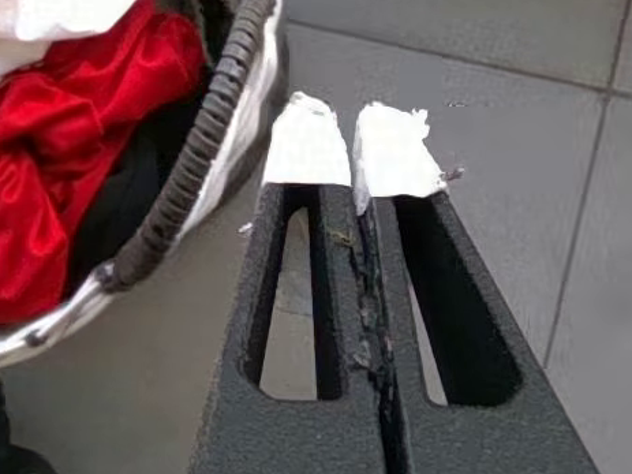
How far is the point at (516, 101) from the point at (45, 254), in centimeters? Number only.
44.1
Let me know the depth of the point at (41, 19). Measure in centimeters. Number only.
34.8
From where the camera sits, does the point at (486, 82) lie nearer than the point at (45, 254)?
No.
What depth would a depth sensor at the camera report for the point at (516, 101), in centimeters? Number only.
70.8
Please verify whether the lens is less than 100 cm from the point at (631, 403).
Yes.
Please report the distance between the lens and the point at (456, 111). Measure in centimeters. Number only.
71.3
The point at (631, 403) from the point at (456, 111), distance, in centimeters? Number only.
25.9
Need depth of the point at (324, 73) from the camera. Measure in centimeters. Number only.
72.0
